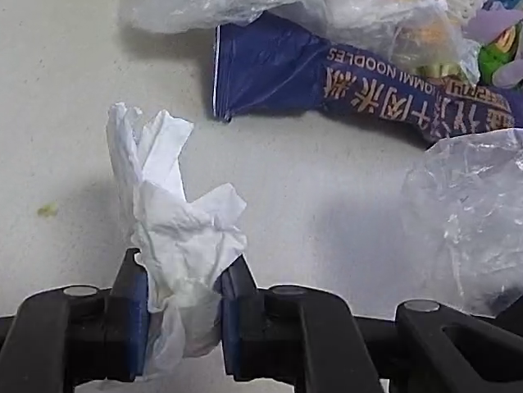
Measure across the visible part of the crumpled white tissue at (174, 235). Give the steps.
True size ≈ 2.7 cm
Edge pixels: (129, 242), (240, 225)
Size in pixels = √((240 - 129)² + (242 - 225)²) = 112 px
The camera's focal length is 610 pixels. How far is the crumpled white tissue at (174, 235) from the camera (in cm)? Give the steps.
Depth = focal length × true size / size in pixels = 610 × 2.7 / 112 = 14.7 cm
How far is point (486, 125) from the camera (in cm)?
34.7
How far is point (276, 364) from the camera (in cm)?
10.0
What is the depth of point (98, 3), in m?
0.320
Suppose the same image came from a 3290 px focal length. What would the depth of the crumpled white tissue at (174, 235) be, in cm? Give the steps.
Depth = focal length × true size / size in pixels = 3290 × 2.7 / 112 = 79.3 cm
